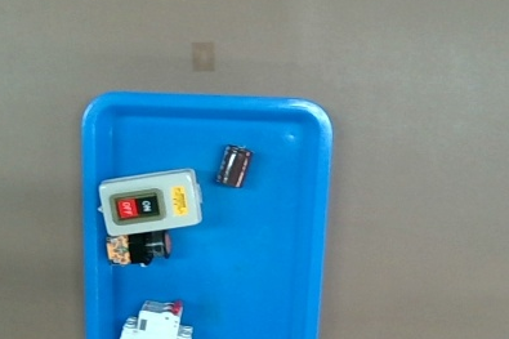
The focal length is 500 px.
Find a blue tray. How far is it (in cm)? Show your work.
Location: (244, 270)
Edge pixels: (84, 237), (324, 246)
Size in the image = √((324 − 84)² + (246 − 237)²) = 240 px
Physical size ≈ 26.3 cm
Distance from the camera = focal length × physical size / size in the image = 500 × 26.3 / 240 = 54.8 cm
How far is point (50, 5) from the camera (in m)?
0.525
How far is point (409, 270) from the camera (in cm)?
58.3
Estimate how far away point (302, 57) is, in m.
0.534
